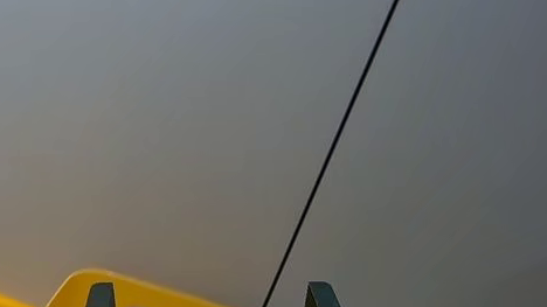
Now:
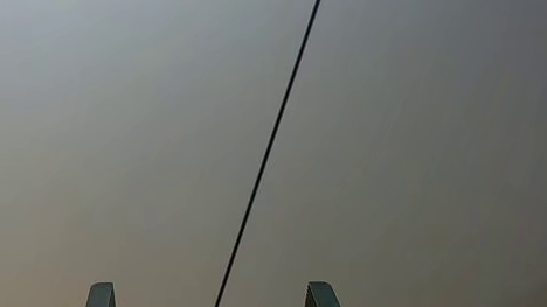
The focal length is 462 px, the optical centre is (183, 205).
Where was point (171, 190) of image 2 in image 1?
[266, 55]
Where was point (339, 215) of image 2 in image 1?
[480, 89]
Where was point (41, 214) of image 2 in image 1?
[111, 84]
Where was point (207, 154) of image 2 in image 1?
[316, 7]
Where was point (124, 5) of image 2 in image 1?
out of view
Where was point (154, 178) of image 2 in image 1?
[247, 38]
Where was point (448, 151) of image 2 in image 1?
out of view
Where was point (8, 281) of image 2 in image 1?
[76, 162]
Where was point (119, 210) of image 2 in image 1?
[203, 80]
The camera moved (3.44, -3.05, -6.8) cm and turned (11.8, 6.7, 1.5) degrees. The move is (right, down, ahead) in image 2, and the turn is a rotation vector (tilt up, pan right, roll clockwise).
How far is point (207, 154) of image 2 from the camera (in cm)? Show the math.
Same point in image 1: (316, 7)
Lens distortion: small
Corrected for the turn = (316, 7) rotated by (-11.8, -6.7, -1.5) degrees = (249, 113)
Parallax in x = 249 - 207 = 42 px
Pixels from centre = 249 - 183 = 66 px
Depth = (focal length * move right - pixels from centre * move ahead) / parallax = (462 * 3.44 - 66 * (-6.8)) / 42 = (1589.28 - (-448.8)) / 42 = 2038.08 / 42 = 48.5 cm
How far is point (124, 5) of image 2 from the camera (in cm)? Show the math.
Same point in image 1: out of view, so can't triangulate
Depth by eye ≈ 45.4 cm
